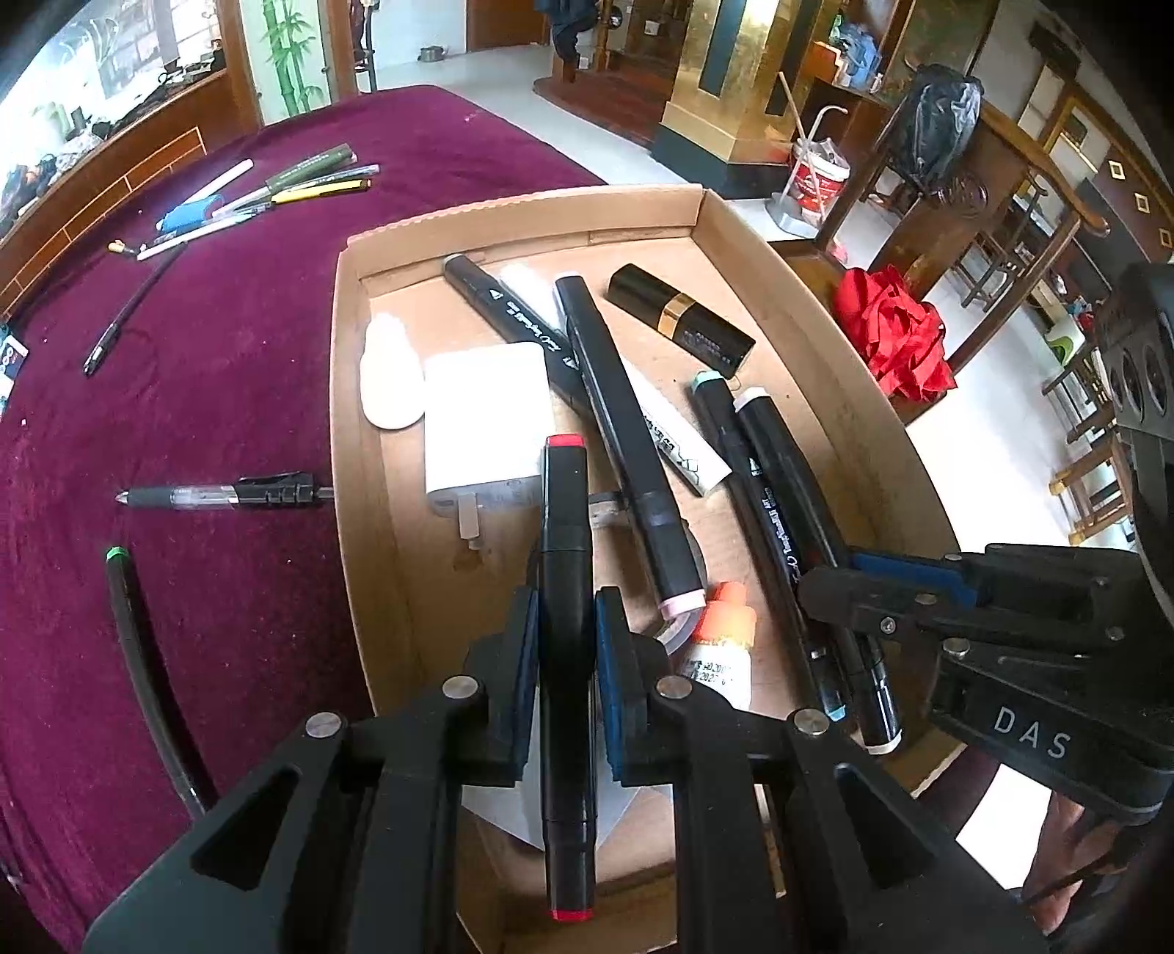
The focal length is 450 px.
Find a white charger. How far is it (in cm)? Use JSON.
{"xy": [485, 419], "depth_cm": 15.3}
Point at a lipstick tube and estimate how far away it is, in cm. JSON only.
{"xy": [679, 316], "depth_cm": 19.0}
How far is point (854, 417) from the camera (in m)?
0.17
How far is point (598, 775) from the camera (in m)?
0.11
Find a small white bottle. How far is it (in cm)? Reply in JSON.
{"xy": [389, 375], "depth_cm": 16.5}
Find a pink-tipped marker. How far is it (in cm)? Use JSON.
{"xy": [624, 434], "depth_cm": 14.7}
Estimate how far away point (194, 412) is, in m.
0.18
